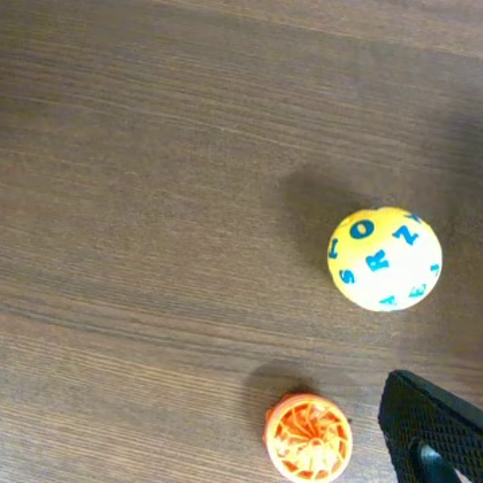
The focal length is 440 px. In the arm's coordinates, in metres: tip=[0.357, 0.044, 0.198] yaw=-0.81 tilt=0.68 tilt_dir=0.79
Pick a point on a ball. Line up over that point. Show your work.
Ball: pixel (385, 259)
Spot straight below the gripper: (182, 359)
Offset right in the picture ≈ 0.116 m
Offset up in the picture ≈ 0.058 m
Picture right, in the arm's axes = (cos(yaw), sin(yaw)) = (cos(-0.81), sin(-0.81)) = (0.689, -0.724)
Picture up, in the arm's axes = (-sin(yaw), cos(yaw)) = (0.724, 0.689)
Move = offset right * picture right + offset up * picture up = 0.116 * (0.689, -0.724) + 0.058 * (0.724, 0.689) = (0.122, -0.044) m
Target = tip + move = (0.357, 0.044) + (0.122, -0.044) = (0.479, 0.000) m
Distance to move = sqrt(0.122^2 + (-0.044)^2) = 0.130 m
Lined up to begin with (within 0.02 m)? 0.130 >= 0.02, so no
